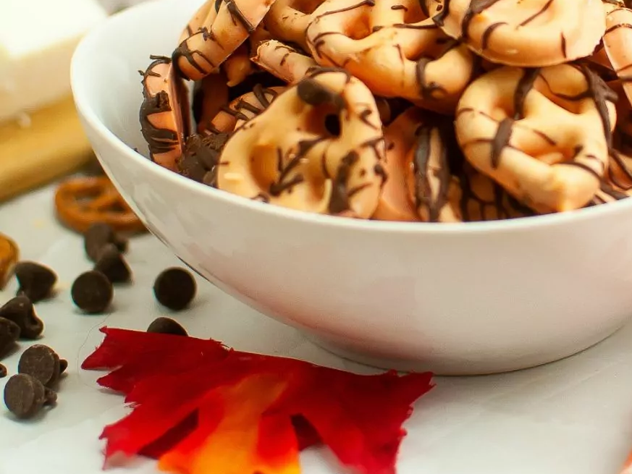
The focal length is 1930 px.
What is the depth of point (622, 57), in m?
0.427
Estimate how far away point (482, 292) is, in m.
0.401
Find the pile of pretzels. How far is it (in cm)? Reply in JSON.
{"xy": [461, 66], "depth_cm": 41.9}
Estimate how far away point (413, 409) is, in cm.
43.8
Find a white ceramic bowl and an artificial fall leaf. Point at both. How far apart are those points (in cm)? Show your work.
White ceramic bowl: pixel (443, 263), depth: about 39.5 cm
Artificial fall leaf: pixel (246, 415), depth: about 42.8 cm
Difference in the image plane: about 5.8 cm
Depth difference = 42.8 - 39.5 = 3.3 cm
Total distance = sqrt(difference in the image plane^2 + depth difference^2) = sqrt(5.8^2 + 3.3^2) = 6.7 cm
